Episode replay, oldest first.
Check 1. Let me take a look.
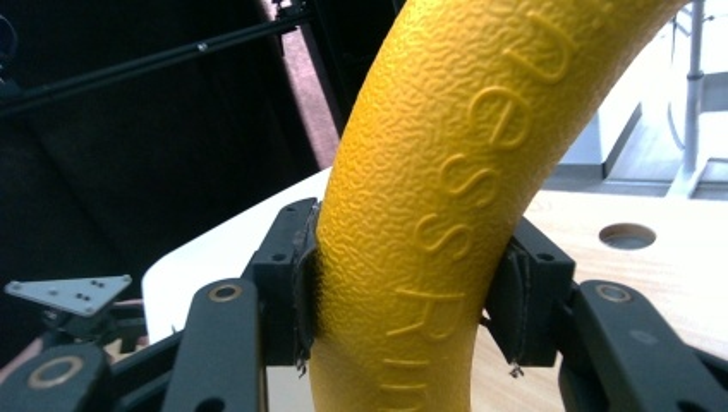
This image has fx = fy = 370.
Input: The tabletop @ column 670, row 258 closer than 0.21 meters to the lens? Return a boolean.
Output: false
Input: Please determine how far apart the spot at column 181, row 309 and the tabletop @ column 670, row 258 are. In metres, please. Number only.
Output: 0.442
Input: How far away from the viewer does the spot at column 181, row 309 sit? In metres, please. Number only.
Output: 0.306
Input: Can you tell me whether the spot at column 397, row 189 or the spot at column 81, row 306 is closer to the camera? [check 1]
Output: spot at column 397, row 189
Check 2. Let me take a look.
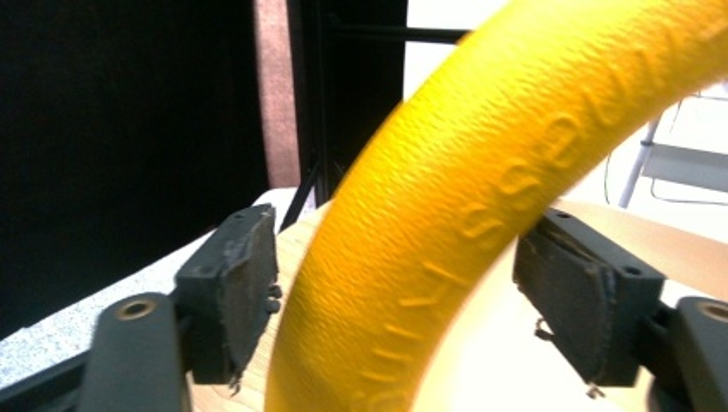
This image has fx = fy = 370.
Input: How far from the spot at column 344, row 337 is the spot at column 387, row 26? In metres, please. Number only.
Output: 1.330
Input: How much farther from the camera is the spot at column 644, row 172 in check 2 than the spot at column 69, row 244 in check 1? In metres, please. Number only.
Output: 0.309
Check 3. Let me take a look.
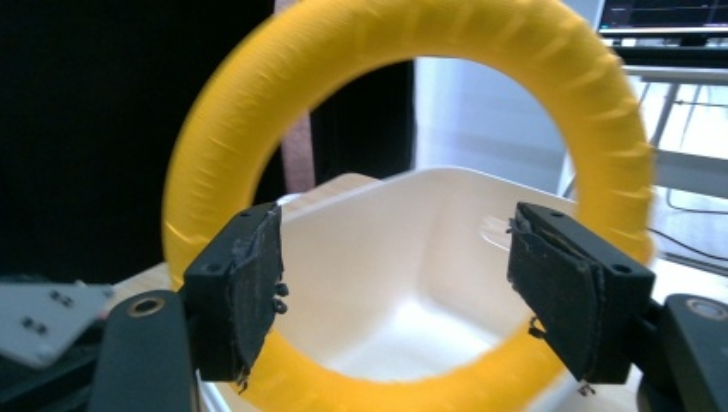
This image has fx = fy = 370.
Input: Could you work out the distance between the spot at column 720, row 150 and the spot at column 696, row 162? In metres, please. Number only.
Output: 0.143
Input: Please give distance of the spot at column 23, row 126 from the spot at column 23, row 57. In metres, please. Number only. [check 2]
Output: 0.144
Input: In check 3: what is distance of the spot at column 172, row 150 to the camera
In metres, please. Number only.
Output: 1.179
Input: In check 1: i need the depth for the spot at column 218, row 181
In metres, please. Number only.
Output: 1.387
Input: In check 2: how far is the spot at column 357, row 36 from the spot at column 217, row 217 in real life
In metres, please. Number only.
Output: 0.806
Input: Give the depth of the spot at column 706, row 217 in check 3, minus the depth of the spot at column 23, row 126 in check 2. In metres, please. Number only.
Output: 0.859
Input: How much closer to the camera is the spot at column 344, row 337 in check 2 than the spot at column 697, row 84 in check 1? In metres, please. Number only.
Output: 1.187
